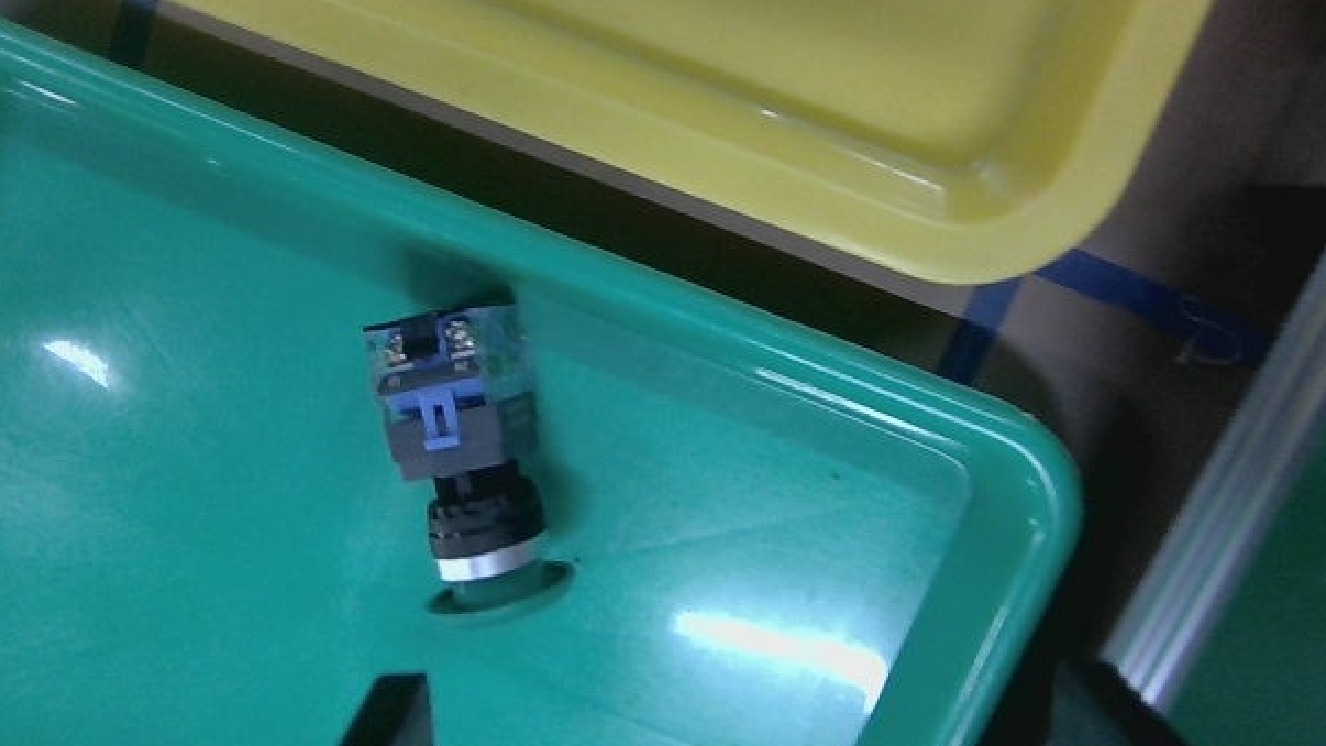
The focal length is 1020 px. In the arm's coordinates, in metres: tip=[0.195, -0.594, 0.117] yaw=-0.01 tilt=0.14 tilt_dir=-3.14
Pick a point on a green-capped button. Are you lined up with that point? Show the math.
Green-capped button: pixel (460, 452)
Where the gripper would land: (763, 488)
Error right in the picture: about -0.071 m
Error up in the picture: about 0.018 m
Picture right, in the arm's axes = (cos(yaw), sin(yaw)) = (cos(-0.01), sin(-0.01)) = (1.000, -0.010)
Picture up, in the arm's axes = (-sin(yaw), cos(yaw)) = (0.010, 1.000)
Move = error right * picture right + error up * picture up = -0.071 * (1.000, -0.010) + 0.018 * (0.010, 1.000) = (-0.071, 0.019) m
Target = tip + move = (0.195, -0.594) + (-0.071, 0.019) = (0.124, -0.575) m
Distance to move = sqrt((-0.071)^2 + 0.019^2) = 0.073 m
Lined up (within 0.02 m)? 0.073 >= 0.02, so no
